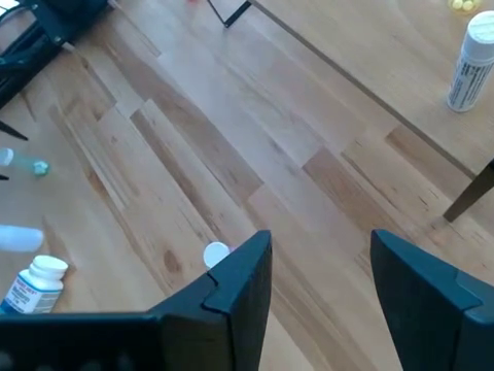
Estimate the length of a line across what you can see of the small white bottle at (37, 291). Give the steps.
Actual size ≈ 5.4 cm
Edges: (15, 278), (54, 301)
Apparent size = √((54 − 15)² + (301 − 278)²) = 45 px
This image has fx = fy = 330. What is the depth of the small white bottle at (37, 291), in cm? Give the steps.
Distance from the camera = focal length × actual size ÷ apparent size = 330 × 5.4 ÷ 45 = 39.6 cm
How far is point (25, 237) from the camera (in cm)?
44.9
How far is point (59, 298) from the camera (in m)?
0.442
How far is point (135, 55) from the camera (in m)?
0.521
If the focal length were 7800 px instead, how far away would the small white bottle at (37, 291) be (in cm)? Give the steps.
Distance from the camera = focal length × actual size ÷ apparent size = 7800 × 5.4 ÷ 45 = 936.0 cm
